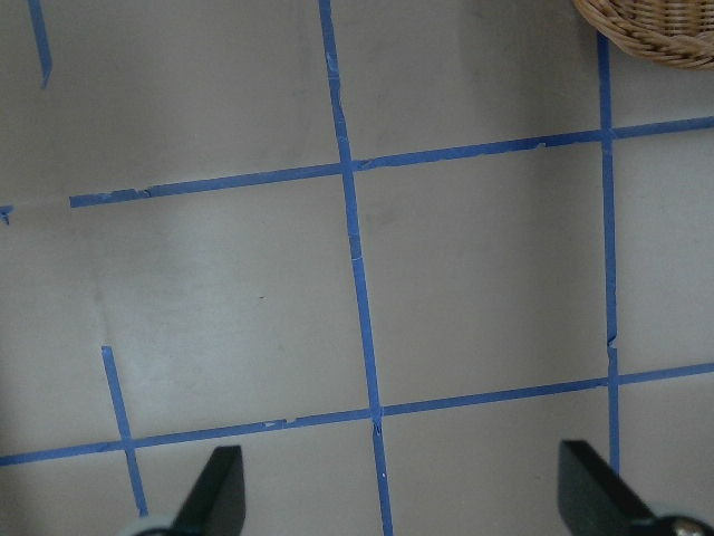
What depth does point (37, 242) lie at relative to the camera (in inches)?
18.36

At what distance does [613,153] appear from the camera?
0.470m

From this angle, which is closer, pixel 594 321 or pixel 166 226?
pixel 166 226

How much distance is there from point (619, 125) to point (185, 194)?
1.293ft

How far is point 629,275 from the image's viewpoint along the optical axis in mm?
493

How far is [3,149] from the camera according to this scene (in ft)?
1.476

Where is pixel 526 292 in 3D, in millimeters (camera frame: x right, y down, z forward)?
(158, 23, 493)

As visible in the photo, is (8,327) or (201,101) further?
(8,327)

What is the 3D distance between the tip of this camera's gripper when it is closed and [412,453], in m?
0.385

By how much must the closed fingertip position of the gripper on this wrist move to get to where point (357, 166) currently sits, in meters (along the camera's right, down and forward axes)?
(-0.013, -0.148, 0.304)

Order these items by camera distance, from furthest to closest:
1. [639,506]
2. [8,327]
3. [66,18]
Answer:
[8,327] → [66,18] → [639,506]

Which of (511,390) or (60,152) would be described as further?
(511,390)

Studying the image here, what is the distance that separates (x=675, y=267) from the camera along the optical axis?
19.44 inches

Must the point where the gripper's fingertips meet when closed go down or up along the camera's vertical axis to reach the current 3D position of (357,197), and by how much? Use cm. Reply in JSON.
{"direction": "up", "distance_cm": 12.2}

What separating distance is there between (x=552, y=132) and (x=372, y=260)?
19.9cm

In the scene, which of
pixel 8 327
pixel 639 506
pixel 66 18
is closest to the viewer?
pixel 639 506

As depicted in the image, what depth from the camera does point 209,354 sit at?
19.39 inches

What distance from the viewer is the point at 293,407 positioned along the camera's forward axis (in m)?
0.506

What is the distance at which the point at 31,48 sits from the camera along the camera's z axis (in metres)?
0.435

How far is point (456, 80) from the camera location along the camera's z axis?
0.453 metres

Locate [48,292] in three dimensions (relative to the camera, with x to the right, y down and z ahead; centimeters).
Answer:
(-28.5, 2.2, 47.5)

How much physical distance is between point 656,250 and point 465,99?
23.1cm

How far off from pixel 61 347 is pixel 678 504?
643mm

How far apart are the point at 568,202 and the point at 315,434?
1.076 feet

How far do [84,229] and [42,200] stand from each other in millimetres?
43

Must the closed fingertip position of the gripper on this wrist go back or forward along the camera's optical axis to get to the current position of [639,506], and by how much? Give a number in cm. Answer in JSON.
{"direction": "back", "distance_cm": 4.9}

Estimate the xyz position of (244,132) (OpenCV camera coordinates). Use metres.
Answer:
(-0.100, -0.119, 0.454)
